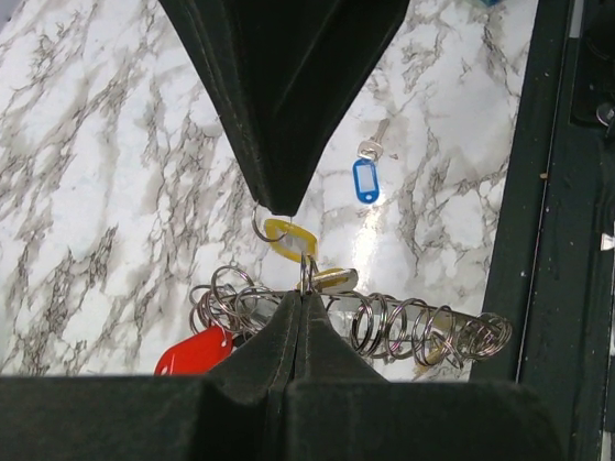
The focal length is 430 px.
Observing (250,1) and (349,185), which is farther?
(349,185)

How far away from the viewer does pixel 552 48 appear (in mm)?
453

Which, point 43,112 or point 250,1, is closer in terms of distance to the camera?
point 250,1

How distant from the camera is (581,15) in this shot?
18.18 inches

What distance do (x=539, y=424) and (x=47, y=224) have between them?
21.57 inches

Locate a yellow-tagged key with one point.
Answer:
(288, 239)

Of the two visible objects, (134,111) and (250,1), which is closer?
(250,1)

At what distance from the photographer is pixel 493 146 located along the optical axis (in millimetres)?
419

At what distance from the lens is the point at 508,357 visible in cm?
34.3

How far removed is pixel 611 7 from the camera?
39.0cm

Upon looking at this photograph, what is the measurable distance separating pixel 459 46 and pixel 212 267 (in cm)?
35.7

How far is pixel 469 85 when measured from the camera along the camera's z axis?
453 mm

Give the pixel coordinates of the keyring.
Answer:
[429,330]

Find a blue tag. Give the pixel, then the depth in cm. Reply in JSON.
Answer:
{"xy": [365, 180], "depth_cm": 42.9}

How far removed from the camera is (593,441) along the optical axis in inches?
12.03

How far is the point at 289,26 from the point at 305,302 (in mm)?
79

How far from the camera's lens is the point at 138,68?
55.6 cm

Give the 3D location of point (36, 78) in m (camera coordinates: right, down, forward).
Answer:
(-0.359, -0.201, 0.586)

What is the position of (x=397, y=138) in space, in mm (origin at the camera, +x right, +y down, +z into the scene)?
(93, -95, 444)

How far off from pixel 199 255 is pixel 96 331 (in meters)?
0.12
